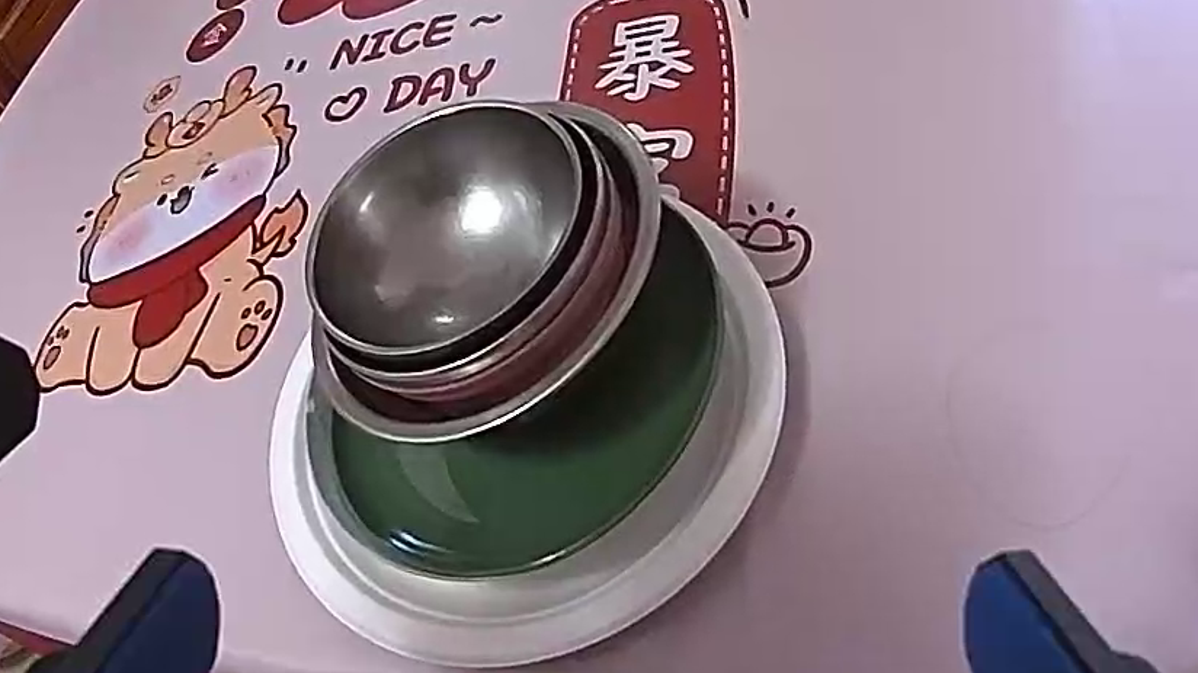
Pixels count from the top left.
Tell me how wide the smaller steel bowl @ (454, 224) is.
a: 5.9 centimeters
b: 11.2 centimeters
b

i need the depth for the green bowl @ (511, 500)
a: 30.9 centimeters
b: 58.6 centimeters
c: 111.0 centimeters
a

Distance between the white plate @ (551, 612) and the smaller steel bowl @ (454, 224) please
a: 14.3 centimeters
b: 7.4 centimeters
a

